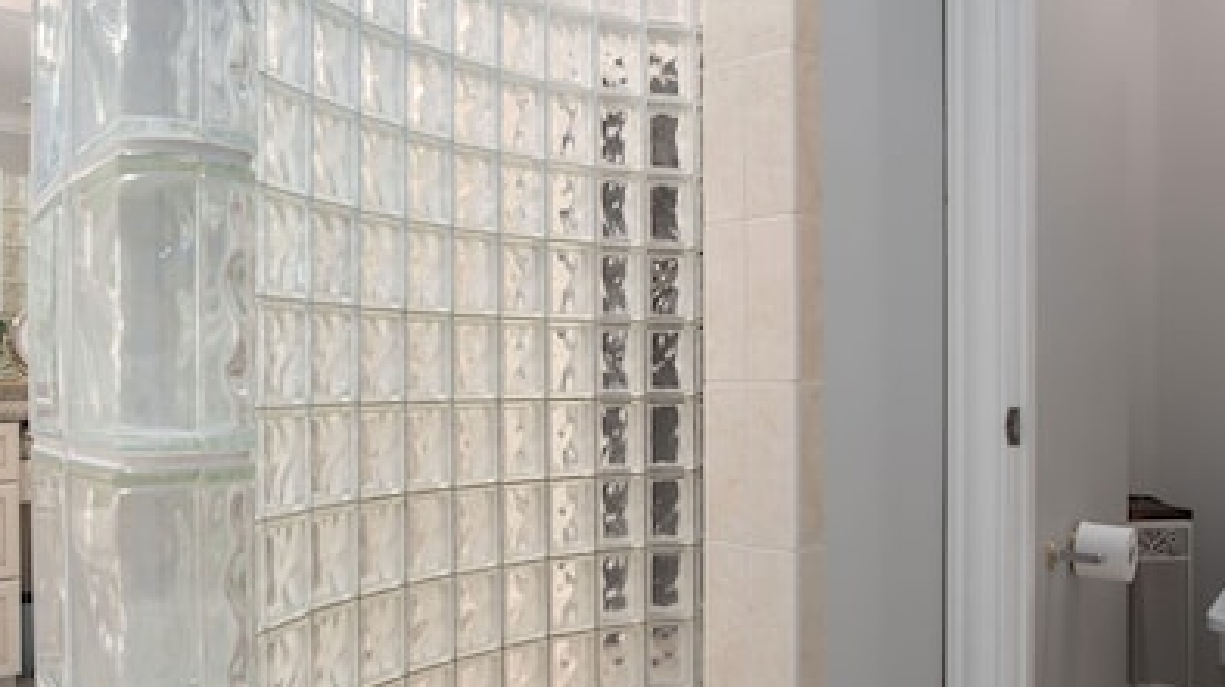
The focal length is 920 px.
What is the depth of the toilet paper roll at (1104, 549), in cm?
167.2
